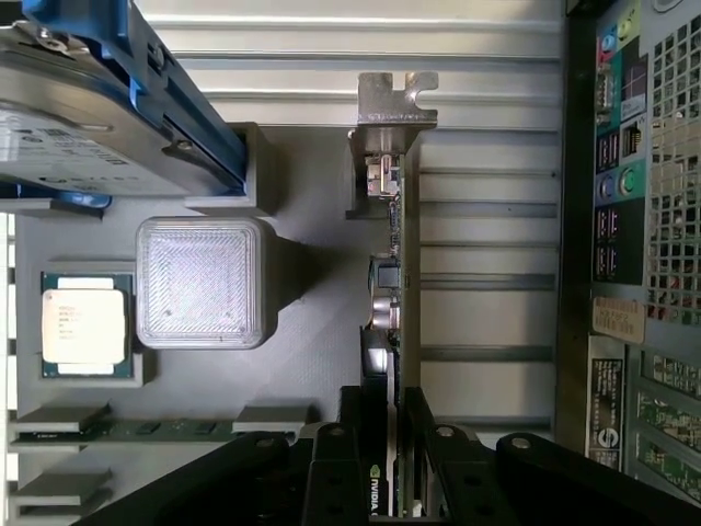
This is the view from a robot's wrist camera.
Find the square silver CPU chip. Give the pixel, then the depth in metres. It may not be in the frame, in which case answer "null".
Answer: <82, 326>, 0.22 m
